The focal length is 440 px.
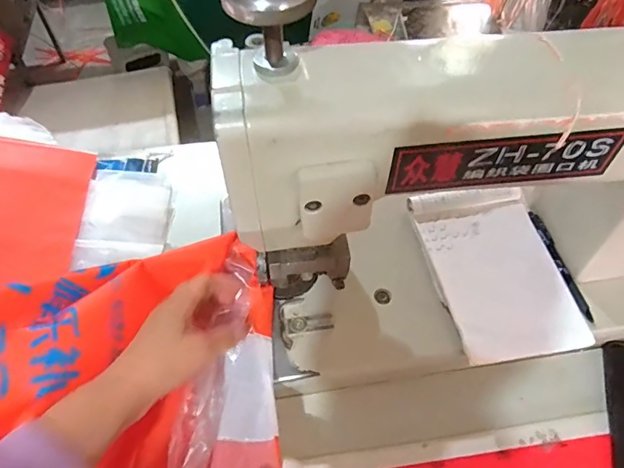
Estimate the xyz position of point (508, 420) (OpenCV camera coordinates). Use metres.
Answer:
(0.191, 0.182, 0.434)

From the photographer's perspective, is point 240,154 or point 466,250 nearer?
point 240,154

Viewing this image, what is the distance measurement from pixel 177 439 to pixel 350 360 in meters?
0.17

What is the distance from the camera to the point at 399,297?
45.7 cm

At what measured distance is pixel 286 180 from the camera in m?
0.29

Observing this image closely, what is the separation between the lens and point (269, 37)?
26.7cm

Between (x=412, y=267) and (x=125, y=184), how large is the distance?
0.38m

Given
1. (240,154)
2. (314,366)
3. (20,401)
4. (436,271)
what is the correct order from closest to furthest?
(240,154) < (20,401) < (314,366) < (436,271)

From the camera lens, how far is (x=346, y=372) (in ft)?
1.39

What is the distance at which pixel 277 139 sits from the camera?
10.45 inches

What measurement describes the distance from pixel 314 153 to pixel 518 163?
0.15 m

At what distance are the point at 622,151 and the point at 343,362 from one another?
0.930 ft

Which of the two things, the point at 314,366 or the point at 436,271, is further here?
the point at 436,271

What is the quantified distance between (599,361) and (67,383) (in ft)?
1.64

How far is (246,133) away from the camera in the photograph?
0.864ft

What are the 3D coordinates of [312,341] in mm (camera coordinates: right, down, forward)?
(1, 103, 429)

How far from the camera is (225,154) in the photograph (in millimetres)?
273

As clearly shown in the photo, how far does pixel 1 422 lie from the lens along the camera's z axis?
0.966 feet

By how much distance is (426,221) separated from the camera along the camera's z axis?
0.50m

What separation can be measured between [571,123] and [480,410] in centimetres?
28.7

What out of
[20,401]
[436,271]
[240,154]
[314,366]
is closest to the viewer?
[240,154]

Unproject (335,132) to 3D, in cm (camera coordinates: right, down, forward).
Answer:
(1.4, -6.1, 26.7)

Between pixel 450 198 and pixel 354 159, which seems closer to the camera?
pixel 354 159
